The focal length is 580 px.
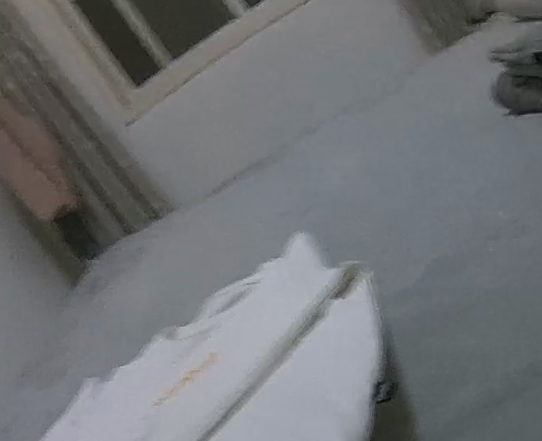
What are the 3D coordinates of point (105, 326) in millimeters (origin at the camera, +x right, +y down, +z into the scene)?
(-297, 178, 1012)

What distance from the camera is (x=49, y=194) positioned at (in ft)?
8.055

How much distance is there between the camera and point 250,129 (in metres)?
2.741

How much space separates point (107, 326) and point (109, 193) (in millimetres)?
1771

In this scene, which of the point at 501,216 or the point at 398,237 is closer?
the point at 501,216

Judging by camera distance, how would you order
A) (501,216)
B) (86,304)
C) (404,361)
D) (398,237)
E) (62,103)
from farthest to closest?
(62,103) > (86,304) > (398,237) > (501,216) > (404,361)

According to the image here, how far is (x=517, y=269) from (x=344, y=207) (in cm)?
38.5

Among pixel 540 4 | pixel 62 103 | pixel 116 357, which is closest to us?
pixel 116 357

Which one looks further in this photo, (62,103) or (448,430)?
(62,103)

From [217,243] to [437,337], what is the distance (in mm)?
693

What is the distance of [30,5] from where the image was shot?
8.601ft

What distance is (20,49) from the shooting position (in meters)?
2.536

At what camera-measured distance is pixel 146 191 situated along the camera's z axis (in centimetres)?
275.4

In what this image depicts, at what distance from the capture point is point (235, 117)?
8.971ft

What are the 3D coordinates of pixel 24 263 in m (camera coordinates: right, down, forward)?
(-1.130, 0.152, 2.535)

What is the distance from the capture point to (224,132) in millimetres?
2748

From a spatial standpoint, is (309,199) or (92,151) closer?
(309,199)

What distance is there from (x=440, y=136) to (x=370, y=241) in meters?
0.276

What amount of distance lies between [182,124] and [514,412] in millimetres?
2624

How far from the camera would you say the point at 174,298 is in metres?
0.857

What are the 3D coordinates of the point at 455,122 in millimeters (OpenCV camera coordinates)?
(247, -141, 773)

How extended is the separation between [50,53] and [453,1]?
6.126 ft

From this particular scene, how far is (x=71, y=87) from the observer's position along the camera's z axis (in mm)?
2667
